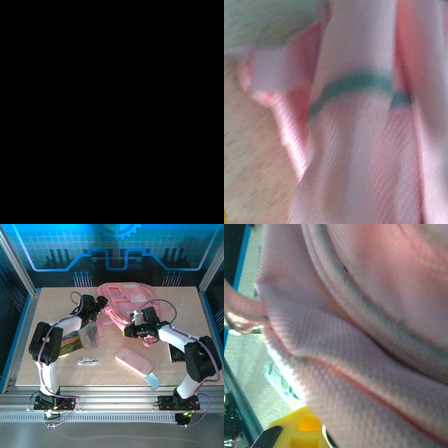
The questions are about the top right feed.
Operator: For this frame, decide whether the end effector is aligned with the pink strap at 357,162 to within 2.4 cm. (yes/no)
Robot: Yes.
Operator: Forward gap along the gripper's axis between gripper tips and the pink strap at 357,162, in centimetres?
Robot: 2.1 cm.
